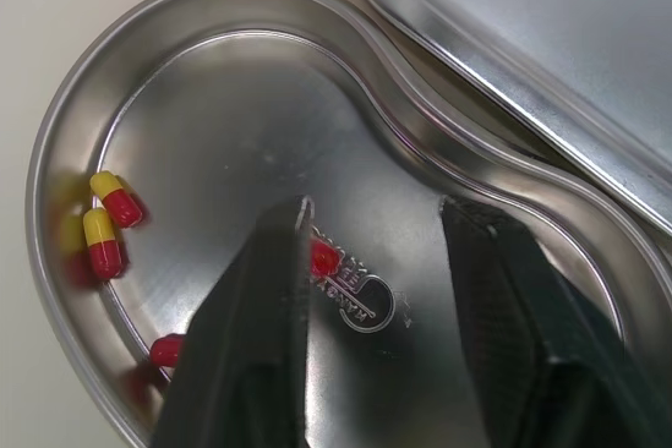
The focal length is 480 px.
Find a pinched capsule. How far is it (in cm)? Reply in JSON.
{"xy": [123, 208], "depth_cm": 13.7}
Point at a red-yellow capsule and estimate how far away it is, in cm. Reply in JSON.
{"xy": [98, 231], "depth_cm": 13.4}
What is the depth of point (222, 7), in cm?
14.0
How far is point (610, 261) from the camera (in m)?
0.12
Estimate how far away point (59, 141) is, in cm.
13.2
